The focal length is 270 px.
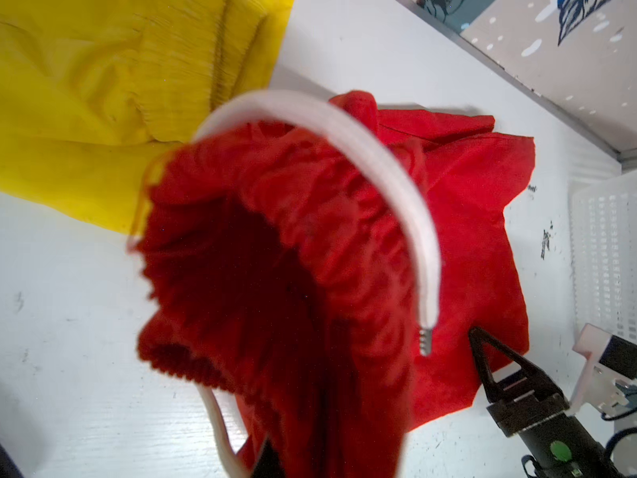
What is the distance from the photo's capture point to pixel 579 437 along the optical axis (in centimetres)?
27.3

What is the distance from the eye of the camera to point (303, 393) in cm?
7.7

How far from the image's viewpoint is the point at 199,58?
0.620ft

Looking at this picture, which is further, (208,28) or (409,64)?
(409,64)

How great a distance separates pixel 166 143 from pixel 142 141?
0.016 meters

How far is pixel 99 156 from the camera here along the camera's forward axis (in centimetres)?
17.6

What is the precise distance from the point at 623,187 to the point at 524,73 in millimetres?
227

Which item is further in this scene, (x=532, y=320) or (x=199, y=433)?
(x=532, y=320)

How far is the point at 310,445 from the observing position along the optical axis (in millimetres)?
65

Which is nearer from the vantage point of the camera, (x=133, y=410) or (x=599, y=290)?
(x=133, y=410)

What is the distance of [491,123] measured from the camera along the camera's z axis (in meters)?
0.382

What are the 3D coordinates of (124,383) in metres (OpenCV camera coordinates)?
(-0.147, 0.102, 0.200)

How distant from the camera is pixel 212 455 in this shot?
226mm

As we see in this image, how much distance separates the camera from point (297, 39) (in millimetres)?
269

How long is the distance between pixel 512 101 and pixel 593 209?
0.221 metres

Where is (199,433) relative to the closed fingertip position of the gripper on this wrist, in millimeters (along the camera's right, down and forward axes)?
(-95, 102, 127)

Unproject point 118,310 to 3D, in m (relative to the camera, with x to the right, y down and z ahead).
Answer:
(-0.151, 0.050, 0.198)

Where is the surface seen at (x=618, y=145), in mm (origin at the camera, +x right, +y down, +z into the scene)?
(675, -198, 624)

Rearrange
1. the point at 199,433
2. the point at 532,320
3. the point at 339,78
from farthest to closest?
the point at 532,320 > the point at 339,78 > the point at 199,433

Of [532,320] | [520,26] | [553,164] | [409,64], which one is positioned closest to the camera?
[409,64]

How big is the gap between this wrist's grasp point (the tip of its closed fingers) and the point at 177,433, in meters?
0.189

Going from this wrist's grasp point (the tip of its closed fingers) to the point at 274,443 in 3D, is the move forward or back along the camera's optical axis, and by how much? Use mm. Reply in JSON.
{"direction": "back", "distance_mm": 26}

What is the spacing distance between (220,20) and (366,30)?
182mm

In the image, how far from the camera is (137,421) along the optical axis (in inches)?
7.99

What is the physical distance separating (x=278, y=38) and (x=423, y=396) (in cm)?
40.0

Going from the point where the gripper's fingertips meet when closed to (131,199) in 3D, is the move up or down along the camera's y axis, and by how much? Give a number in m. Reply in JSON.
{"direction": "up", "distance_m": 0.075}

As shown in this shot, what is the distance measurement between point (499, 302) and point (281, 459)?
416 mm
